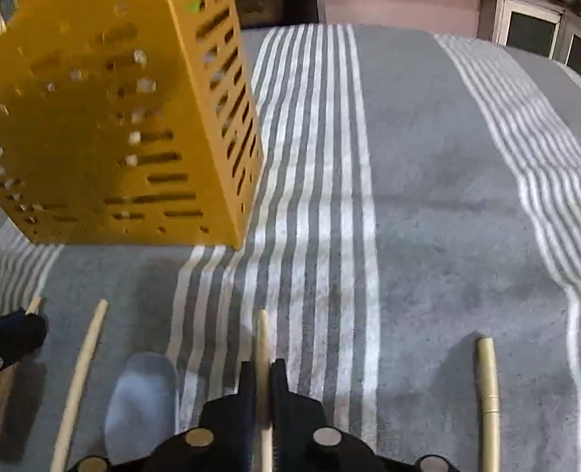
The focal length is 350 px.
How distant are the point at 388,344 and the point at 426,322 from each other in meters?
0.018

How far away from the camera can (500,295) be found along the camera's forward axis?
0.428ft

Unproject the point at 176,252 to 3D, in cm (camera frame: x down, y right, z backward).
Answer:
(0.8, -5.6, -16.4)

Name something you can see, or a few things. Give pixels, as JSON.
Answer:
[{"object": "chopstick", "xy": [263, 451]}]

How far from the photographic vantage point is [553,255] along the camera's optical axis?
0.142m

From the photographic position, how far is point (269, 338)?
5.23 inches

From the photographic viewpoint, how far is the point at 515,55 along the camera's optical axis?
0.299 m

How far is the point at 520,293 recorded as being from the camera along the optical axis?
129 mm

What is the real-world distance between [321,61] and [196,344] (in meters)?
0.256

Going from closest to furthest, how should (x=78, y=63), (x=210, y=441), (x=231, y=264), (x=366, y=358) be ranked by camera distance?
(x=210, y=441)
(x=78, y=63)
(x=366, y=358)
(x=231, y=264)

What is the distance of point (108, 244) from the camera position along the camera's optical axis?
0.174 metres

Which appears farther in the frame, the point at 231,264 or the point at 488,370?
the point at 231,264

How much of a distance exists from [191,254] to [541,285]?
0.168 meters

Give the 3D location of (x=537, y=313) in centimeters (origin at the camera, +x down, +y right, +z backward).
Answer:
(2.9, 10.9, -12.2)

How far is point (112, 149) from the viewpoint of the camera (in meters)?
0.124

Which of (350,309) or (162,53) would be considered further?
(350,309)

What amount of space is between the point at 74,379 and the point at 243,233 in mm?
105

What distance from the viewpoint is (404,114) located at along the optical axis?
0.220 m
